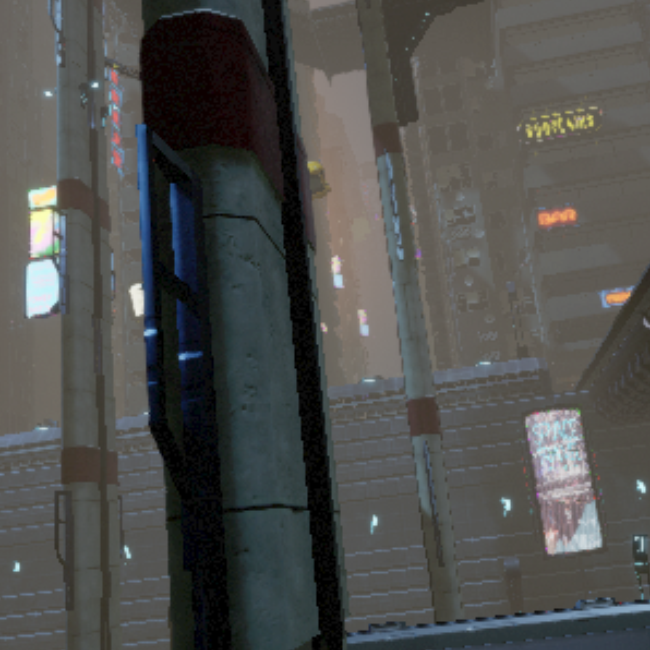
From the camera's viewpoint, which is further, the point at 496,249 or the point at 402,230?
the point at 496,249

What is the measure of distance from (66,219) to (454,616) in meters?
17.4

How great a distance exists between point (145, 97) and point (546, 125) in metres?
44.3

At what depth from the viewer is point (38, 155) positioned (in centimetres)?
7639

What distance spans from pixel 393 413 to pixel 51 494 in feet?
57.3

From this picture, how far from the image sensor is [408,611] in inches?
1187

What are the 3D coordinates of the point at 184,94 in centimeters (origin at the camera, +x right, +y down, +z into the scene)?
(-97, -162, 528)

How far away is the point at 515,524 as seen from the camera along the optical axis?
30.3 metres

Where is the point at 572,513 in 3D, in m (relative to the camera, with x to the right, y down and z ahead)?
(11.26, 8.58, 30.03)

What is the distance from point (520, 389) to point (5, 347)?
47.3m

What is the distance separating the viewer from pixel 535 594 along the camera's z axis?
29078 mm

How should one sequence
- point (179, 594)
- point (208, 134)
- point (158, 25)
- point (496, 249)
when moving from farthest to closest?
point (496, 249)
point (158, 25)
point (208, 134)
point (179, 594)

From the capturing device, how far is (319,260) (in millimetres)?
60284

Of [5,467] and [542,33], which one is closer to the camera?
[5,467]

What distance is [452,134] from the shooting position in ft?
160

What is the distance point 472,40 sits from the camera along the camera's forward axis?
47.0m

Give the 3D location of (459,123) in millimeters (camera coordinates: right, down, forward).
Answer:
(9485, -13808, 48896)

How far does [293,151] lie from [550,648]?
1141 inches

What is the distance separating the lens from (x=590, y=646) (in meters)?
28.1

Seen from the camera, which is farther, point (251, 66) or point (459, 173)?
point (459, 173)

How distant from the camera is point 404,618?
3006cm

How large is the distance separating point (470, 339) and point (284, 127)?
129ft

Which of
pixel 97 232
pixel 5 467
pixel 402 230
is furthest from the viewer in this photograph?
pixel 5 467
